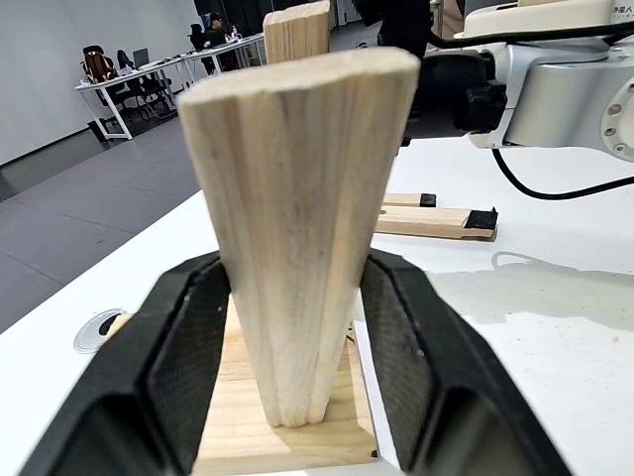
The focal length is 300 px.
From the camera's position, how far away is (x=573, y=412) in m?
0.188

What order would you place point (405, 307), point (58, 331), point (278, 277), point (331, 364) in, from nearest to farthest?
point (405, 307) < point (278, 277) < point (331, 364) < point (58, 331)

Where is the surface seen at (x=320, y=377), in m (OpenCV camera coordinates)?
(0.003, 0.055, 0.129)

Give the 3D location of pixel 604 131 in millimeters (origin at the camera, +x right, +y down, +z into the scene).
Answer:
(183, -73, 186)

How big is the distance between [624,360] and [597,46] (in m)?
0.205

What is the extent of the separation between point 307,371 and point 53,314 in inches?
16.58

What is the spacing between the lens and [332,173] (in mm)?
66

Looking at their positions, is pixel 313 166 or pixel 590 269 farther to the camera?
pixel 590 269

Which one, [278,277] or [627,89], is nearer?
[278,277]

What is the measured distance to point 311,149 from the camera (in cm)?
6.3

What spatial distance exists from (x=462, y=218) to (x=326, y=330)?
0.954 feet

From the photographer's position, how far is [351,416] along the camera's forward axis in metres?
0.166

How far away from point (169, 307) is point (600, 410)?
0.259m

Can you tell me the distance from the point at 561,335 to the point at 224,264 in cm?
26.6

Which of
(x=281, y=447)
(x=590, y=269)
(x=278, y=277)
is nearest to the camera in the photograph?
(x=278, y=277)

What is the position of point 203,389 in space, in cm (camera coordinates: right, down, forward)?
(-2.6, 3.4, 7.2)

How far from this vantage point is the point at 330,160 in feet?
0.212

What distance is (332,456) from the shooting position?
0.160 m

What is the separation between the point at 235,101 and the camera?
57mm

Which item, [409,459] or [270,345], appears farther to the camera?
[270,345]

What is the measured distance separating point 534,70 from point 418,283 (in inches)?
7.33

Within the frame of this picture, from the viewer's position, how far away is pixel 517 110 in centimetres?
18.7

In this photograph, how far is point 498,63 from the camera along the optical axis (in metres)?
0.179
